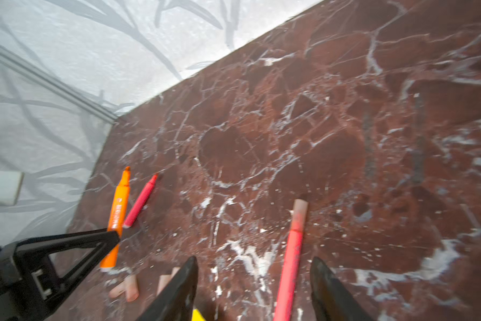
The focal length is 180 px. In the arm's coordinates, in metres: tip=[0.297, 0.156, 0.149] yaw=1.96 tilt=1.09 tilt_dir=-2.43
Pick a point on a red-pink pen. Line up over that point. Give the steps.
Red-pink pen: pixel (291, 258)
Spot straight below the gripper: (316, 269)
Error right in the image ≈ -0.021 m
Error up in the image ≈ 0.011 m
Image right, in the arm's axes = (cos(yaw), sin(yaw)) = (cos(1.96), sin(1.96)) = (-0.379, 0.925)
Image up, in the arm's axes = (-sin(yaw), cos(yaw)) = (-0.925, -0.379)
Move = error right × image right + error up × image up = -0.021 × (-0.379, 0.925) + 0.011 × (-0.925, -0.379) = (-0.002, -0.024) m
New position = tip + move = (0.297, 0.156) + (-0.002, -0.024) = (0.295, 0.132) m
Length of the move = √((-0.002)² + (-0.024)²) = 0.024 m
Lined up before the move (within 0.02 m)? 0.024 ≥ 0.02, so no
